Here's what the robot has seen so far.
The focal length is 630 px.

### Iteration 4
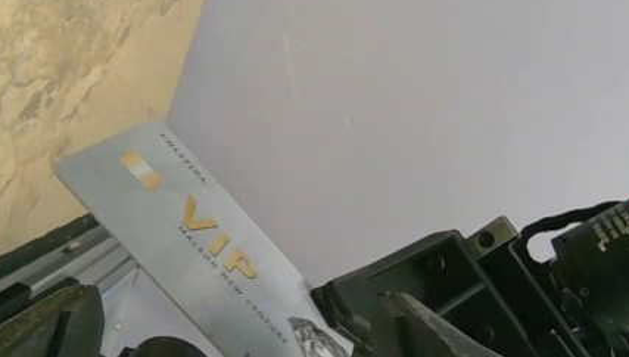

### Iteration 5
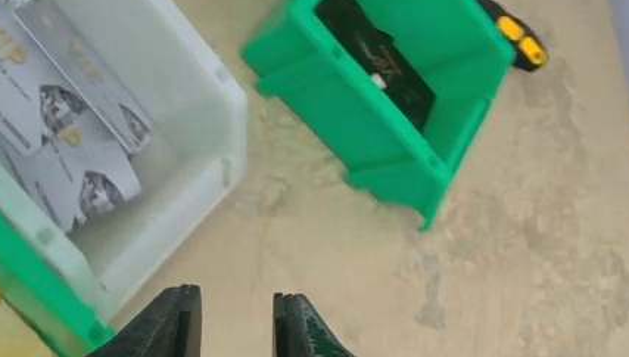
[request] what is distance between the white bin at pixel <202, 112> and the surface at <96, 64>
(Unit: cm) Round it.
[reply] 6
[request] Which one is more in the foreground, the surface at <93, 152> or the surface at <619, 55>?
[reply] surface at <93, 152>
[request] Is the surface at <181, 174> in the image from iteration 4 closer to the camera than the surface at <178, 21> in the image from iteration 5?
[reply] yes
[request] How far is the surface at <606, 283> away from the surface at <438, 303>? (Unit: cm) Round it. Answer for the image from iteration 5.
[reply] 23
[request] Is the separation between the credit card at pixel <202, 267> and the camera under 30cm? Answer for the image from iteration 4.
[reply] yes
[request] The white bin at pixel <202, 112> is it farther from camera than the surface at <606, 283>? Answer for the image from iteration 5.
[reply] no
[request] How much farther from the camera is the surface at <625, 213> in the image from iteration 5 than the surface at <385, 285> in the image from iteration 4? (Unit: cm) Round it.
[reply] 45
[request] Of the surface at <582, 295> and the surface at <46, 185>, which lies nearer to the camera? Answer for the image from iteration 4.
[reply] surface at <582, 295>
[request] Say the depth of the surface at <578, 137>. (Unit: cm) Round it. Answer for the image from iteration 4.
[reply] 63
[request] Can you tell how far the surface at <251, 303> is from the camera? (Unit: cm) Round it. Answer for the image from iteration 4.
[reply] 15
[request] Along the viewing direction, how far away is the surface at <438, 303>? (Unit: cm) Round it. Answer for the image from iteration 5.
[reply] 48
